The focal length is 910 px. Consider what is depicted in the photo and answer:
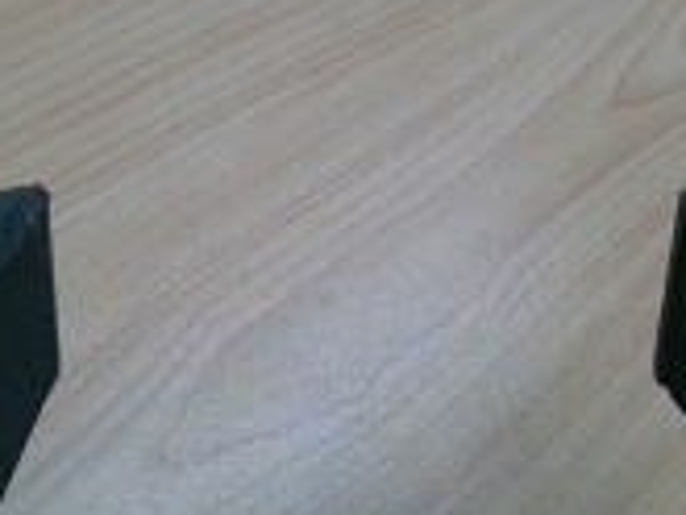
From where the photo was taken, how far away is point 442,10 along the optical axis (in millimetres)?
225

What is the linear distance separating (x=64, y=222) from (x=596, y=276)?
0.099 metres

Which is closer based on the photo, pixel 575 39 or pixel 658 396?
pixel 658 396

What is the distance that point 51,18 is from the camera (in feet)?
0.696

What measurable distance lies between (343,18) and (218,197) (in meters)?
0.070

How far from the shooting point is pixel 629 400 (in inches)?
5.92

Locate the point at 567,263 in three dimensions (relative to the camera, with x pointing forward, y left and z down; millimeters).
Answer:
(170, -41, 1)

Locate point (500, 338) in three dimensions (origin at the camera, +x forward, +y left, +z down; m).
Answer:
(0.157, -0.026, 0.013)

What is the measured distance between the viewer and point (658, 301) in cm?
16.5

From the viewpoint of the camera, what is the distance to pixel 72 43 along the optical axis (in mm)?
206

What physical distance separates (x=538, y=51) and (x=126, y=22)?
9.9 cm

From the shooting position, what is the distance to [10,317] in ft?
0.270

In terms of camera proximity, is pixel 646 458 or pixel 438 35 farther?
pixel 438 35

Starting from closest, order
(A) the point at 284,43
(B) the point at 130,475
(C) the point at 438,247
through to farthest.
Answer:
(B) the point at 130,475
(C) the point at 438,247
(A) the point at 284,43

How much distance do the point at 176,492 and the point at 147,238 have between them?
5.1 centimetres

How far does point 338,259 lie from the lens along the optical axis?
0.166 m

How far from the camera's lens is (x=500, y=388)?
0.150 metres

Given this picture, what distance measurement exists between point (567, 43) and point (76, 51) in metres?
0.117

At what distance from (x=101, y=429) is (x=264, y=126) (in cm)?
7.7

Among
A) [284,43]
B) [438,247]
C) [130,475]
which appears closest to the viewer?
[130,475]

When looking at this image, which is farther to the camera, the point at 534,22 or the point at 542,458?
the point at 534,22

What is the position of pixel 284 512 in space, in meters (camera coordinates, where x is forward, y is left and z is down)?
(0.132, 0.009, 0.037)

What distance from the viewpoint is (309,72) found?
0.667 feet
